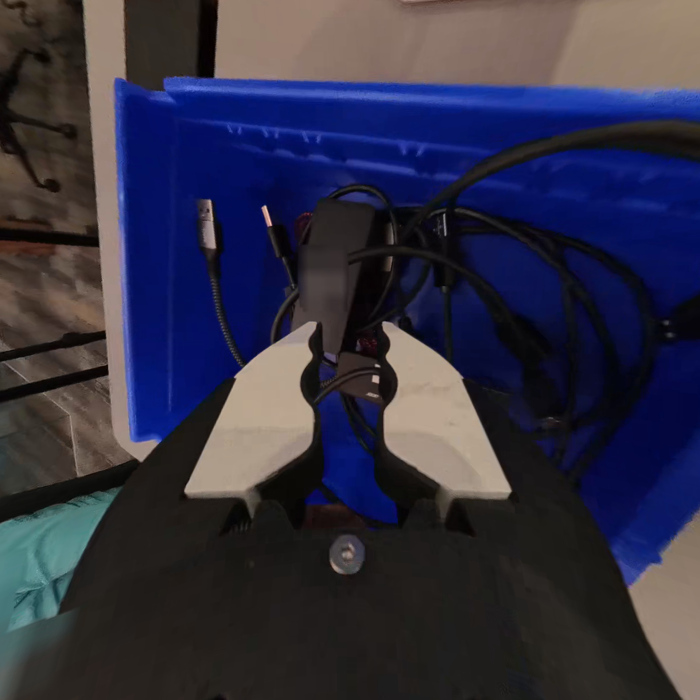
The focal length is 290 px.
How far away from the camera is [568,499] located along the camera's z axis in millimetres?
61

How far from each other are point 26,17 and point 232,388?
277.4 cm

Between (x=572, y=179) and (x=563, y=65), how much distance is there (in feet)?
0.31

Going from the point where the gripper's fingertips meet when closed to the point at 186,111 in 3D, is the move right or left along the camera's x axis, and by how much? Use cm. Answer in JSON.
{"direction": "left", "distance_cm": 8.0}

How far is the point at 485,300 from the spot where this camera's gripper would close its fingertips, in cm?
8.8

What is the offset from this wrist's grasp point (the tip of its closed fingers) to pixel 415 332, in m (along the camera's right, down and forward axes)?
(0.045, -0.002, 0.057)

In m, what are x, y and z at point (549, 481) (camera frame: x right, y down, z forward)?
(0.044, 0.029, 0.064)

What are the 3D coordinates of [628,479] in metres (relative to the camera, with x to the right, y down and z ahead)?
(0.139, 0.065, 0.147)

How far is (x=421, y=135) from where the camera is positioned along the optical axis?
0.10 metres

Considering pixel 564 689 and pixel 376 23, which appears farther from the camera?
pixel 376 23

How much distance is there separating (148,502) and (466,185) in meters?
0.13

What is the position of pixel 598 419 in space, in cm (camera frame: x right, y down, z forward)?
(14.3, 4.0, 16.9)

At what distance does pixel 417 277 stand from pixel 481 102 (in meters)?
0.11

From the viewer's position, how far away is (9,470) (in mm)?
3247

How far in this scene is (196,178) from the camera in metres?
0.17

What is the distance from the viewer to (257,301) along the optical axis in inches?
9.81

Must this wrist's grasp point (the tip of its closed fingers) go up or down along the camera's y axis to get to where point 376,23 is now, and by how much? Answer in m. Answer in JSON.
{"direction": "up", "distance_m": 0.182}

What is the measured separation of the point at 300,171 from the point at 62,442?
363.8 cm

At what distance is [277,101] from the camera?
107 millimetres

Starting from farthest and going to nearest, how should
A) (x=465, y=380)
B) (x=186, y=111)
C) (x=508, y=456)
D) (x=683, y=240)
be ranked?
(x=186, y=111)
(x=683, y=240)
(x=465, y=380)
(x=508, y=456)

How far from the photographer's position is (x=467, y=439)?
73 mm

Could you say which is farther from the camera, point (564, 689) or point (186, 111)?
point (186, 111)

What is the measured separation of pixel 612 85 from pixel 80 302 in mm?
2620

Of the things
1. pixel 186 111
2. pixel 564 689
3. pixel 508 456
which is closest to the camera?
pixel 564 689

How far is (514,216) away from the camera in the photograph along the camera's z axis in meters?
0.15

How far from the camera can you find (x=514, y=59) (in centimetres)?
15.0

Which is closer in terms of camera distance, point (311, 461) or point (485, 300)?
point (311, 461)
